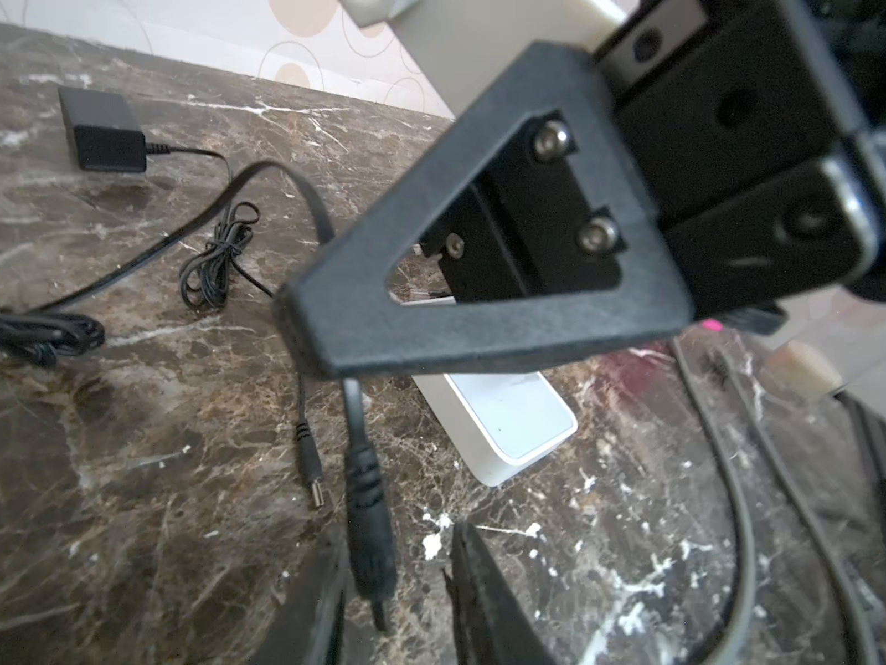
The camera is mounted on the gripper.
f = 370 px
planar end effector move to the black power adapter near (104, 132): 168 mm left, then 88 mm up
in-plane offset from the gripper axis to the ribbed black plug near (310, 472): 33 mm left, then 26 mm down
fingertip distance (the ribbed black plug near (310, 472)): 65 mm
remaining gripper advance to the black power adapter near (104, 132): 184 mm
